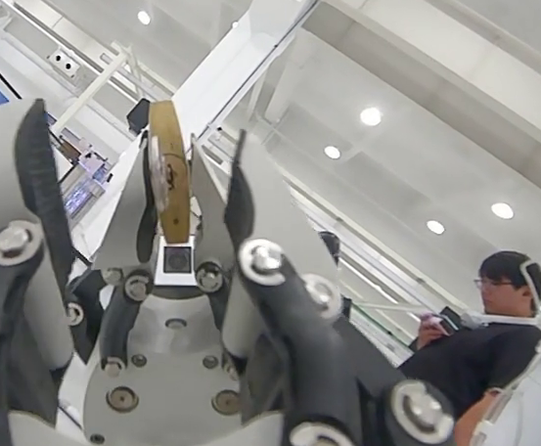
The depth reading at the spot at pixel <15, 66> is 567 centimeters.
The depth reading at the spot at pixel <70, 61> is 586 centimeters.
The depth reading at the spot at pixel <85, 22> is 601 centimeters.
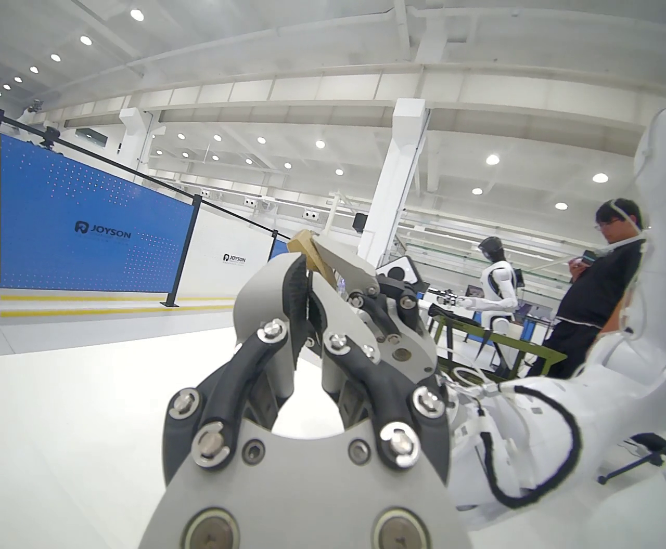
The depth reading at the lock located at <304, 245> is 15 centimeters.
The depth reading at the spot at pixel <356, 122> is 571 centimeters.
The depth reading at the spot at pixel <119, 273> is 201 centimeters.
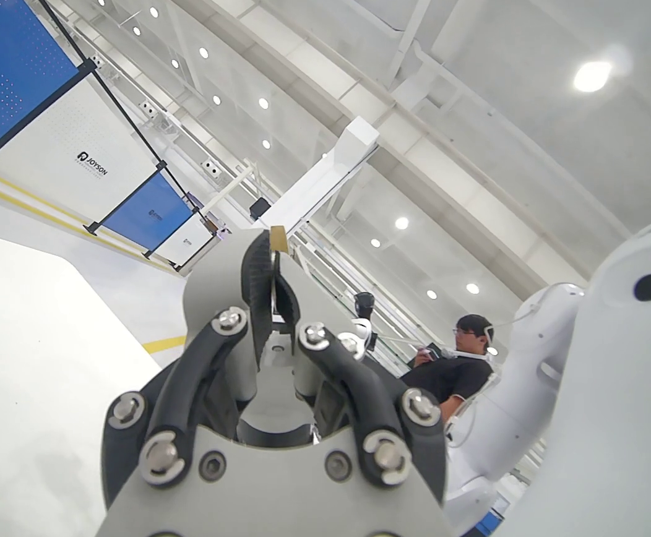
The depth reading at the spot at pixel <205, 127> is 608 centimeters.
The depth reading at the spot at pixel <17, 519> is 18 centimeters.
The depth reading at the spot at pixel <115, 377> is 44 centimeters.
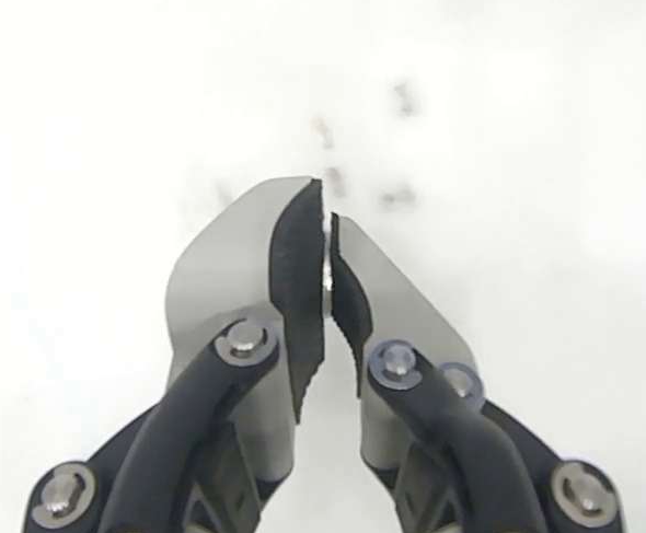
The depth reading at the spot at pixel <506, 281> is 15 centimeters.
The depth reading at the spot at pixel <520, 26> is 14 centimeters.
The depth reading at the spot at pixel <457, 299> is 16 centimeters.
